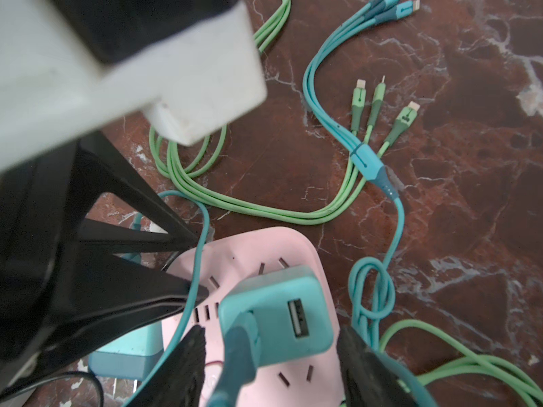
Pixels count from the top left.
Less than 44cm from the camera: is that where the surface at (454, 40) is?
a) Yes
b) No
a) Yes
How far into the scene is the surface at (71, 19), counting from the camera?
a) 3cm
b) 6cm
a) 3cm
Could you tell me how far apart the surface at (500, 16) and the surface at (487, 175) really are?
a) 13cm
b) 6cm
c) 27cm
a) 13cm
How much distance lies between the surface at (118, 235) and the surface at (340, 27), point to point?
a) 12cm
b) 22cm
b) 22cm
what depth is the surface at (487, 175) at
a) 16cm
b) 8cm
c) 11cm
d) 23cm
a) 16cm
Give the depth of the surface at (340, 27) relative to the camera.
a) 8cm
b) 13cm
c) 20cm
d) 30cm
c) 20cm
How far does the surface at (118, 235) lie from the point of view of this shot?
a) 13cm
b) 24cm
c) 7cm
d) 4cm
a) 13cm
